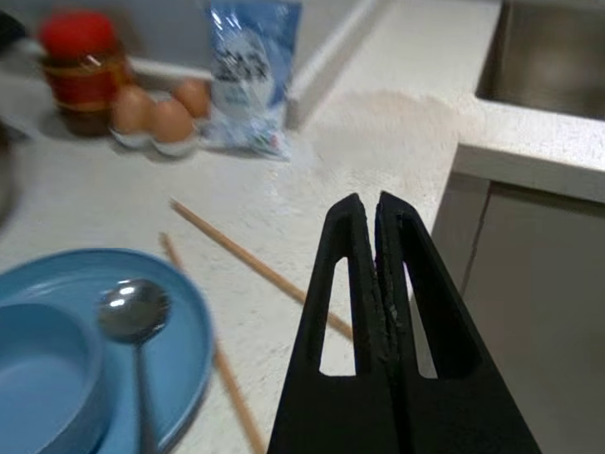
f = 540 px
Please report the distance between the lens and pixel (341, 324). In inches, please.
I'd estimate 15.4 in.
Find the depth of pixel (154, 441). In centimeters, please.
It's roughly 33.3 cm from the lens.
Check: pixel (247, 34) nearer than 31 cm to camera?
No
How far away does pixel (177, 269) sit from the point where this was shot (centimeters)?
Around 41.4 cm.
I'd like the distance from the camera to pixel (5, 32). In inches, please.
That's 27.4 in.
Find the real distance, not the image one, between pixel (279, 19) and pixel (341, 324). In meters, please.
Approximately 0.316 m.
